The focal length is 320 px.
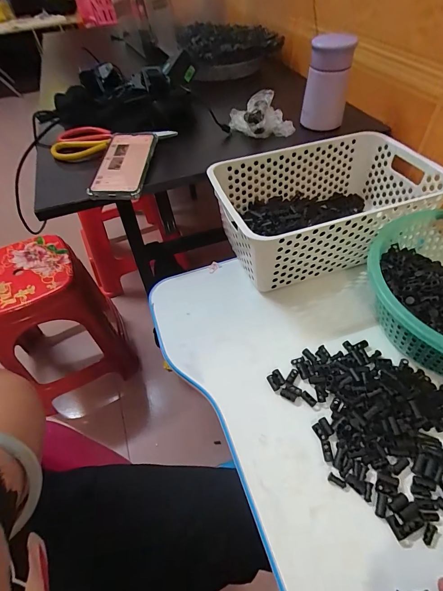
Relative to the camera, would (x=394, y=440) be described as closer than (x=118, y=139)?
Yes

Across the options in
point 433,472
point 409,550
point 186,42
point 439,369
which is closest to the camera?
point 409,550

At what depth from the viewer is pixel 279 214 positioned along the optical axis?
0.488 meters

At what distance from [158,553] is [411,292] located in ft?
1.361

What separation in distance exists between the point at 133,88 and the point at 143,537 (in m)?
0.709

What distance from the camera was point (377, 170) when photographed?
21.95 inches

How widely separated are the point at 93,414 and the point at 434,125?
3.711 ft

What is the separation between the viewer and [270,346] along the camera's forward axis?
40.9 cm

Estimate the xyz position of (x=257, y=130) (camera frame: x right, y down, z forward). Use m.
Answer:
(0.062, -0.280, 0.551)

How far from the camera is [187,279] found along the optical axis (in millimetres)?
501

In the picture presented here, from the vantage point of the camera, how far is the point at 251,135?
0.562 m

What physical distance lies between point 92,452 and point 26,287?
19.00 inches

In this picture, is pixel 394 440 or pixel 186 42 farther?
pixel 186 42

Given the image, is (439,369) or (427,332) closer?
(427,332)

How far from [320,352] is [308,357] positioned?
17mm

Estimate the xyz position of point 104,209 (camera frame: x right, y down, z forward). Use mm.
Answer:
(-511, -377, 1415)

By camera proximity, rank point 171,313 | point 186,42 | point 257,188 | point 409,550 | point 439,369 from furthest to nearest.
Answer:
point 186,42
point 257,188
point 171,313
point 439,369
point 409,550

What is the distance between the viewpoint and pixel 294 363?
38.9 centimetres

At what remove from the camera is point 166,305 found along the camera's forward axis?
18.64 inches

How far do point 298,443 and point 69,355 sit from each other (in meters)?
1.106

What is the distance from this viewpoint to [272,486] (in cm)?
31.1

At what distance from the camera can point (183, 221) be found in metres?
1.630

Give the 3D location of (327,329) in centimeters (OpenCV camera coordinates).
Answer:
(13.9, 4.5, 42.4)
